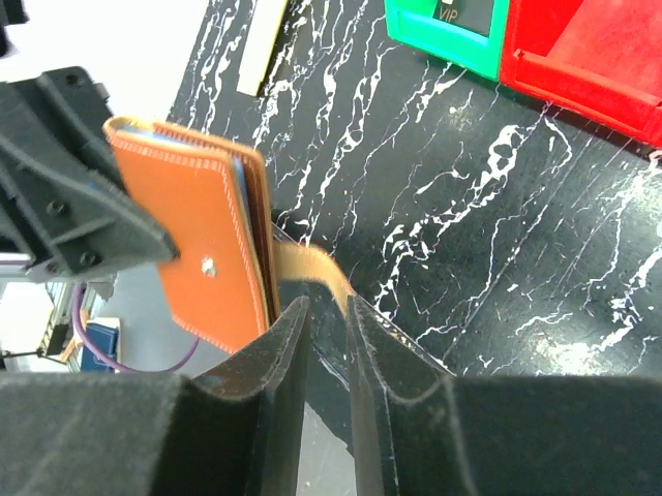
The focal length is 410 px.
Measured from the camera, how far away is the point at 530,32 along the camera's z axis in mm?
278

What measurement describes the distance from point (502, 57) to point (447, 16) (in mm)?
99

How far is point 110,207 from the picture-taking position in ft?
0.59

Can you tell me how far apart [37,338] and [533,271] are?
3.460 ft

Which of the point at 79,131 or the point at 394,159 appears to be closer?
the point at 79,131

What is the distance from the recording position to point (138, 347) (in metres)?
0.71

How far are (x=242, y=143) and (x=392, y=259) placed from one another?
0.28m

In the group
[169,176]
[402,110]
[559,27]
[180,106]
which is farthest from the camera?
[180,106]

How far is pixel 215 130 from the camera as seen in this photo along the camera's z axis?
58.9cm

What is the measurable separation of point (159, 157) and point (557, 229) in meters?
0.28

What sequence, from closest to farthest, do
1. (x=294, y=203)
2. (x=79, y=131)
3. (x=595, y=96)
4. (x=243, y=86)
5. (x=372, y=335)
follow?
(x=372, y=335)
(x=79, y=131)
(x=595, y=96)
(x=294, y=203)
(x=243, y=86)

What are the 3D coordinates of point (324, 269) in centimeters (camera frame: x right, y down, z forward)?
(-0.3, 0.7, 16.9)

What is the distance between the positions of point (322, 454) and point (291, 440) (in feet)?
1.31

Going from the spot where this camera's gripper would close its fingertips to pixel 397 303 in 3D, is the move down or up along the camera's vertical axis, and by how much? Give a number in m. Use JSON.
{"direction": "down", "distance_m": 0.029}

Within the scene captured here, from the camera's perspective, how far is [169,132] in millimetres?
153

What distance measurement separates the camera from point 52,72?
202mm

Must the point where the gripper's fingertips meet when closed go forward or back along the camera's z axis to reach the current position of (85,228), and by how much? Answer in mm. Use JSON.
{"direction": "forward", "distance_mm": 47}

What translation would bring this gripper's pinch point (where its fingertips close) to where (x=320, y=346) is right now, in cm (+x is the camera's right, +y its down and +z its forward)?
(-1.1, 8.3, 29.4)

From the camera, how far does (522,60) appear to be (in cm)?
27.9

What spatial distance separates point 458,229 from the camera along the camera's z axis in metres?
0.35

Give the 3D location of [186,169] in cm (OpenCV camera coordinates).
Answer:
(-4.9, -2.8, 13.6)

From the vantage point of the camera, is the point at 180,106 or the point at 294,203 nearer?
the point at 294,203

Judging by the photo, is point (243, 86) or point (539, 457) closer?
point (539, 457)

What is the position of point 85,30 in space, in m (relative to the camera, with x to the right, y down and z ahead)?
(-0.359, -0.323, 0.584)

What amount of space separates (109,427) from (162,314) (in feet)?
2.25

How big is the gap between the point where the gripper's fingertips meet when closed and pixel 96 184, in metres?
0.12

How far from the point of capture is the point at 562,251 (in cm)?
29.8
